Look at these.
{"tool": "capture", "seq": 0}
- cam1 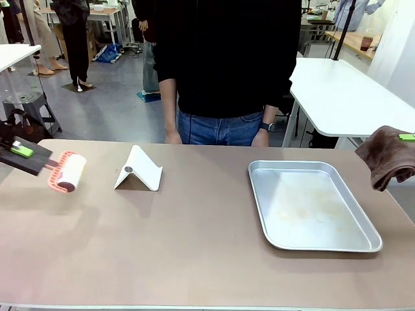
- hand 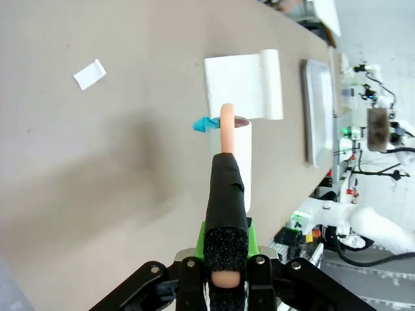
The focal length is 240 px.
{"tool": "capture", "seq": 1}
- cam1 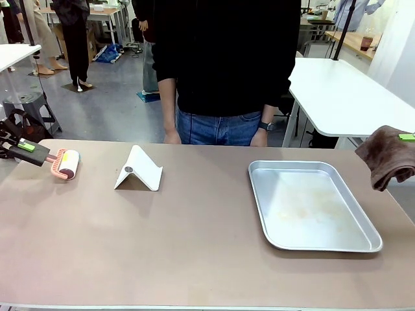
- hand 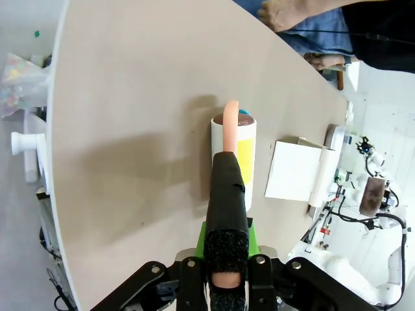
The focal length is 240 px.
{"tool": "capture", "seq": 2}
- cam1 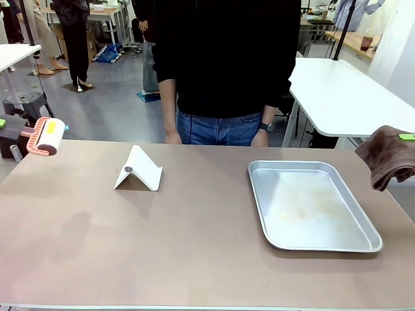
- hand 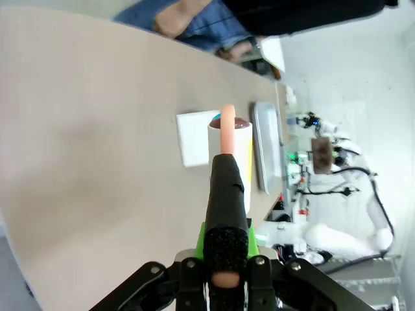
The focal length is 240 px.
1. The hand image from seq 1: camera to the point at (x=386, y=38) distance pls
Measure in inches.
15.3 inches.
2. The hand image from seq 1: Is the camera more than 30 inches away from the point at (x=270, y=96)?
No.
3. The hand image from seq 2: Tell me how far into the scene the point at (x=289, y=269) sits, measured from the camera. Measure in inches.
3.5 inches.
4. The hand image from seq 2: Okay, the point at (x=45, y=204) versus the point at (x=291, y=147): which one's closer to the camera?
The point at (x=45, y=204).
